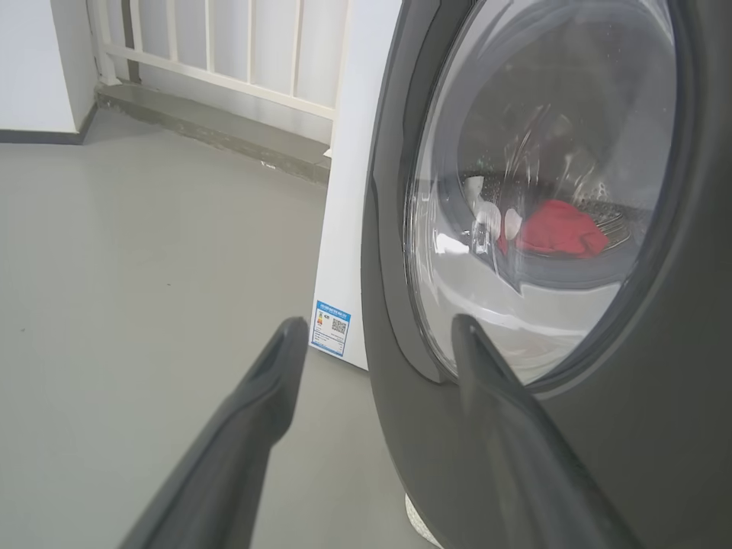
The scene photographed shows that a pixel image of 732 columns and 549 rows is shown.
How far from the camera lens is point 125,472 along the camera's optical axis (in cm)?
49.7

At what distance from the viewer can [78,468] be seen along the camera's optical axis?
1.605ft

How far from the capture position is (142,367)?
63.3 centimetres

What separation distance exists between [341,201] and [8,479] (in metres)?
0.559

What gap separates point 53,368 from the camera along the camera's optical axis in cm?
59.9

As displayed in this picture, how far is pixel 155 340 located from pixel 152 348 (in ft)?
0.063

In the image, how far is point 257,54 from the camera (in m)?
1.268

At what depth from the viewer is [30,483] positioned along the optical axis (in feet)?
1.513

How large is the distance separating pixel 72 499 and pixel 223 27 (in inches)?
54.69

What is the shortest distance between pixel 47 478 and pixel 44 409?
11.4cm

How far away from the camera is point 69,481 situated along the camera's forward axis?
474mm

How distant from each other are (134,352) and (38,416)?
0.515ft

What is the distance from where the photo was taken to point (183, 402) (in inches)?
23.45

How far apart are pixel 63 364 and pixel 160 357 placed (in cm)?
14.4

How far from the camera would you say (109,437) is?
1.737 ft

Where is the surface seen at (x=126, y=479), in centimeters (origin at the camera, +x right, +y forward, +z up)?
(-31.6, 48.8, -27.1)

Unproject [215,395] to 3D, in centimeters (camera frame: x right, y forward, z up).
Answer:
(-24.7, 61.5, -19.9)

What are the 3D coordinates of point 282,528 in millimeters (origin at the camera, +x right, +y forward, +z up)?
(-108, 479, -327)
